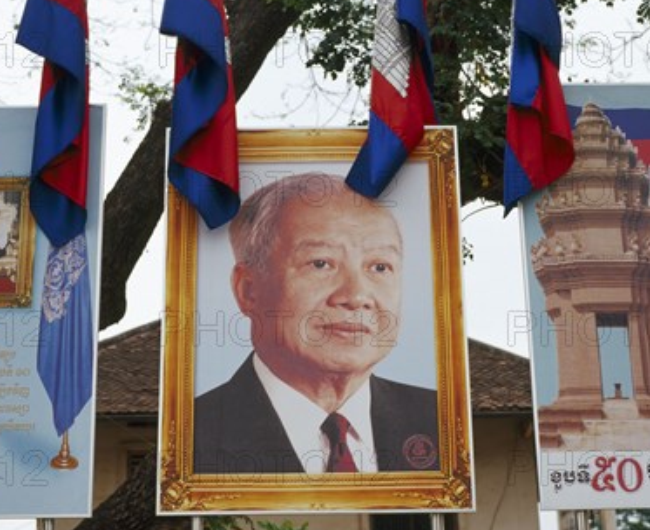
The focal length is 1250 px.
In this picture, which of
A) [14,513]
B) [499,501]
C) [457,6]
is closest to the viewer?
[14,513]

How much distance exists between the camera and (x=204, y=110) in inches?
280

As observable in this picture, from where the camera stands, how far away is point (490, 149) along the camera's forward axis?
30.2 ft

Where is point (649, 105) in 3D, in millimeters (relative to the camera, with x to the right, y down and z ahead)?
(1943, -955, 7514)

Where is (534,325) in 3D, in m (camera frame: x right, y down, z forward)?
(1.18, 0.34, 7.00)

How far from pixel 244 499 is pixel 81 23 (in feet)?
9.74

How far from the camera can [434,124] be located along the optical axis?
7.47m

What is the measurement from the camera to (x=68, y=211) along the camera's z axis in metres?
7.10

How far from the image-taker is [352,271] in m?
7.08

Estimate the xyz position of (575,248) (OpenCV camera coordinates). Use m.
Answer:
(1.44, -0.09, 7.16)

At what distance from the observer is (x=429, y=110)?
7.42m

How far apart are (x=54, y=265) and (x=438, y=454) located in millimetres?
2385

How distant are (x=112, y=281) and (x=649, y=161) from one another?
13.9 ft

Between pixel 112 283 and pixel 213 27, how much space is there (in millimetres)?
2891

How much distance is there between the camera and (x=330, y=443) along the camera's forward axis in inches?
264

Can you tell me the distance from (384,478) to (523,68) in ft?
8.38

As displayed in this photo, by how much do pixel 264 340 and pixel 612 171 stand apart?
2.30 metres

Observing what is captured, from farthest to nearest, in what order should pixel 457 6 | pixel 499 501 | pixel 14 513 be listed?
pixel 499 501
pixel 457 6
pixel 14 513

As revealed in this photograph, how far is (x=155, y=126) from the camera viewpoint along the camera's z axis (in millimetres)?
10010

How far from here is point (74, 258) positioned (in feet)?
23.1

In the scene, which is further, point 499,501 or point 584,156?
point 499,501

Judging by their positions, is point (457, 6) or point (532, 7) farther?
point (457, 6)
